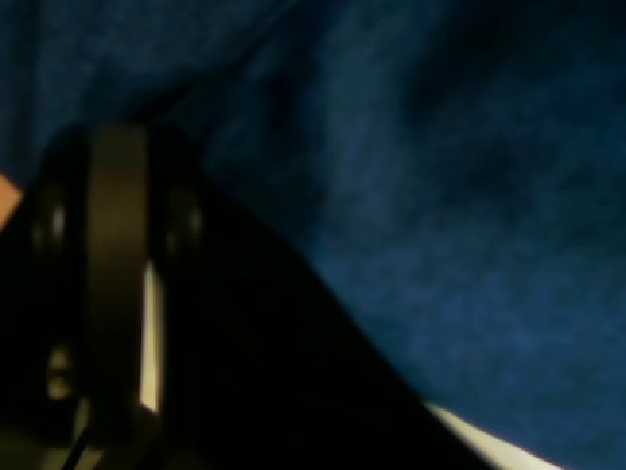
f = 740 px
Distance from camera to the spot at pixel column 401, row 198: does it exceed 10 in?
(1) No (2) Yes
(1) No
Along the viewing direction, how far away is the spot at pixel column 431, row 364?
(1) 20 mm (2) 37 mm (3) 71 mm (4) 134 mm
(4) 134 mm
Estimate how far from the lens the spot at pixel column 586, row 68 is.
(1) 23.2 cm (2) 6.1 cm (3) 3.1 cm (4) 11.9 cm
(4) 11.9 cm
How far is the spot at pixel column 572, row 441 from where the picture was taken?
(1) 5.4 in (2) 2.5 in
(1) 5.4 in
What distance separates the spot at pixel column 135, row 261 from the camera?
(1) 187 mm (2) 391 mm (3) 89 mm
(3) 89 mm
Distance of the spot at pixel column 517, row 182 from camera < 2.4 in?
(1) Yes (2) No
(2) No
